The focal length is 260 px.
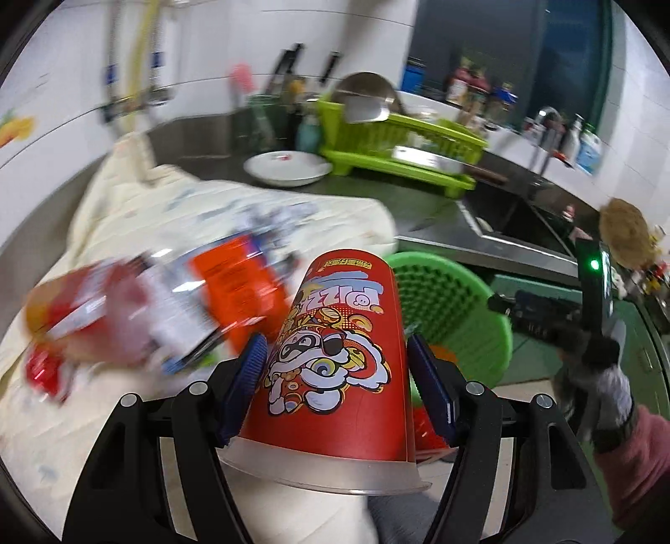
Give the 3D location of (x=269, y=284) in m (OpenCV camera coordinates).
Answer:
(-0.064, 0.013, 0.237)

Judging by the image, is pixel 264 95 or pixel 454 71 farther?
pixel 454 71

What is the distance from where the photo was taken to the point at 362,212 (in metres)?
0.434

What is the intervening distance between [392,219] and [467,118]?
22.83 inches

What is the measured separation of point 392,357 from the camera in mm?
99

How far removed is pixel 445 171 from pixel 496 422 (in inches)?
23.71

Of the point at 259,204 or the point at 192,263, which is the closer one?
the point at 192,263

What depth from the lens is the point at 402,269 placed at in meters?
0.453

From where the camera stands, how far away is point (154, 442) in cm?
5.4

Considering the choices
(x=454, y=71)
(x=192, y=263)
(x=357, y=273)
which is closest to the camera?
(x=357, y=273)

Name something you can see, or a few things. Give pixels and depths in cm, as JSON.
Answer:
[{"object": "quilted cloth", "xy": [168, 218], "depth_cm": 36.8}, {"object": "red paper cup", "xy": [339, 356], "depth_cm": 9.1}, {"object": "green perforated basket", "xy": [461, 310], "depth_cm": 46.1}]

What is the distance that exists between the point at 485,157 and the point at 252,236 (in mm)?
909

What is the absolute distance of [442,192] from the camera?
627mm

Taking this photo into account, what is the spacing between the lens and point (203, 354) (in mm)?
171

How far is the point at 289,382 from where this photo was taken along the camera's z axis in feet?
0.278

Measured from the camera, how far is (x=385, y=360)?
0.312 ft

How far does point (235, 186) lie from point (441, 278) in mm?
438

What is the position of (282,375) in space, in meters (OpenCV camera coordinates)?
(-0.020, 0.039, 0.089)
